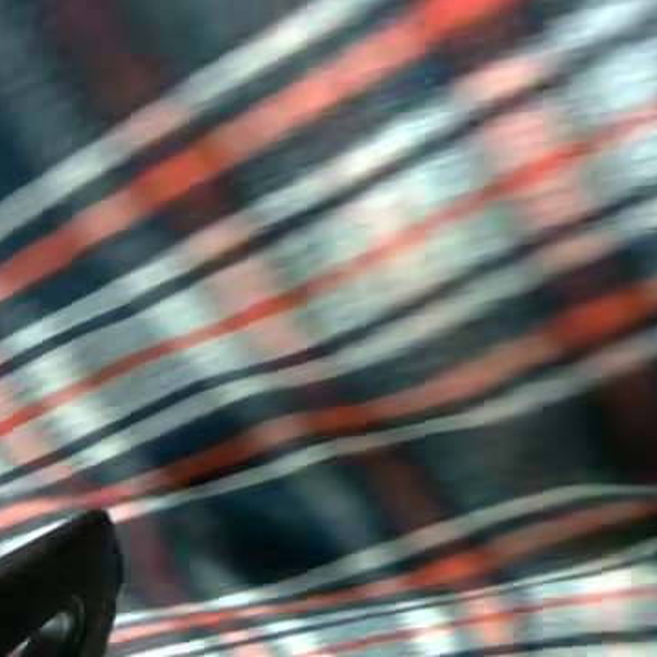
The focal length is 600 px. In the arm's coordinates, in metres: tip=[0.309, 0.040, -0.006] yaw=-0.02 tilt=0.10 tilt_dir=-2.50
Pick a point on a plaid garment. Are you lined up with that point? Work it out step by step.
Plaid garment: pixel (385, 286)
Going straight down, the gripper lands at: (420, 523)
Offset right in the picture ≈ -0.005 m
Offset up in the picture ≈ 0.043 m
Picture right, in the arm's axes = (cos(yaw), sin(yaw)) = (cos(-0.02), sin(-0.02)) = (1.000, -0.020)
Picture up, in the arm's axes = (-sin(yaw), cos(yaw)) = (0.020, 1.000)
Move = offset right · picture right + offset up · picture up = -0.005 · (1.000, -0.020) + 0.043 · (0.020, 1.000) = (-0.004, 0.043) m
Target = tip + move = (0.309, 0.040) + (-0.004, 0.043) = (0.305, 0.083) m
Distance to move = √((-0.004)² + 0.043²) = 0.043 m
Lined up (within 0.02 m)? 0.043 ≥ 0.02, so no
